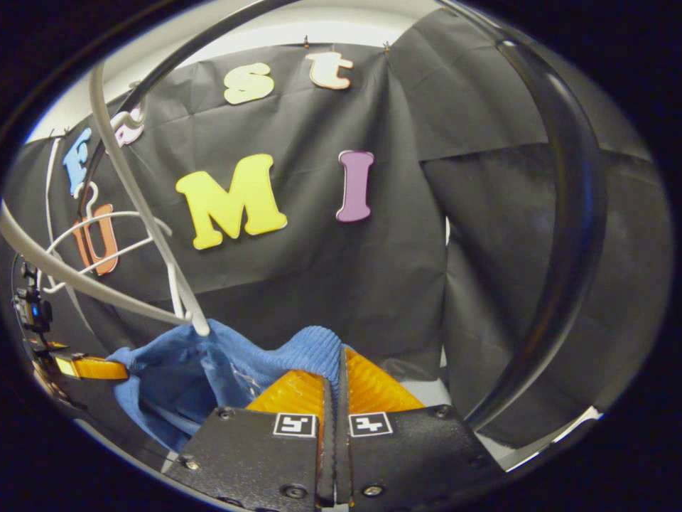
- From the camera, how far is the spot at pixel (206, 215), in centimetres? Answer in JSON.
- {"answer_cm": 67.4}
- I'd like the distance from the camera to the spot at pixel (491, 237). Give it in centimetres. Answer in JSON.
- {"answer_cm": 57.8}
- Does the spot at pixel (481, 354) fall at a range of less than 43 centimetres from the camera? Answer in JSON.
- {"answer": false}
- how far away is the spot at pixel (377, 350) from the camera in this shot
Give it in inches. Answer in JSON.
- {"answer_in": 39.1}
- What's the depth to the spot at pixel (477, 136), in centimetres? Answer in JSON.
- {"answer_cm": 48.4}
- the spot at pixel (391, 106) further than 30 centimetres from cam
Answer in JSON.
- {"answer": true}
